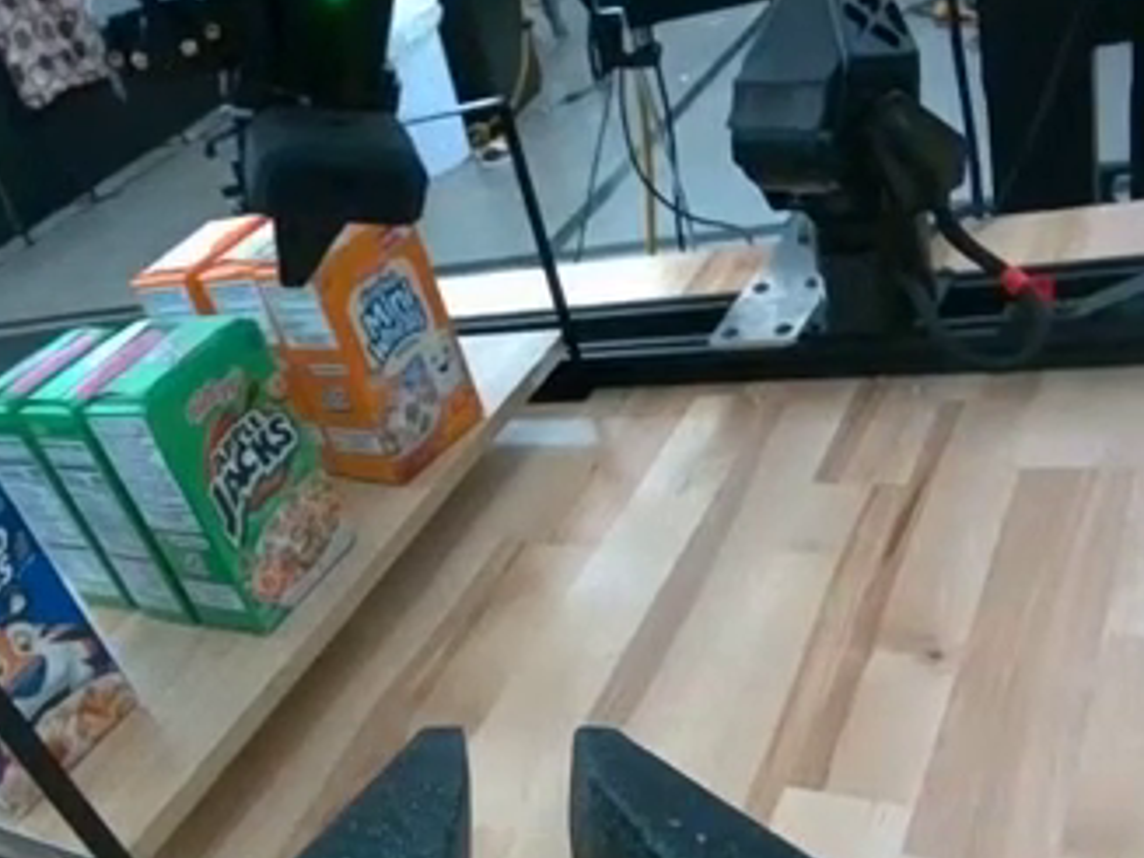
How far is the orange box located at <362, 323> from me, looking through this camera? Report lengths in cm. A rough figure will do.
Approx. 53 cm.
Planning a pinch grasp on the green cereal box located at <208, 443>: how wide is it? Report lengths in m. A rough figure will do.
Approx. 0.08 m.
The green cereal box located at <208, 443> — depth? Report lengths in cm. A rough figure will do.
Approx. 47 cm.
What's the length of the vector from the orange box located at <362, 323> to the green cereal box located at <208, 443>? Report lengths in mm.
Approx. 106 mm.
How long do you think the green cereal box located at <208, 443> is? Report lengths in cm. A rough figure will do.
Approx. 14 cm.
